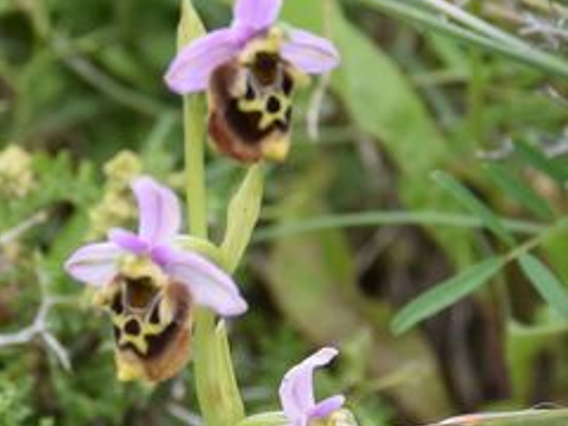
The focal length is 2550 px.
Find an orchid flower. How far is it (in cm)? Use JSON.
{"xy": [152, 287], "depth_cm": 35.1}
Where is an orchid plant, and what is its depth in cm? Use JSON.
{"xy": [195, 320], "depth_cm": 36.3}
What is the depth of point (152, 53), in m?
0.528
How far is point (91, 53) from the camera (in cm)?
53.4
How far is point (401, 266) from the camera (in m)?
0.517
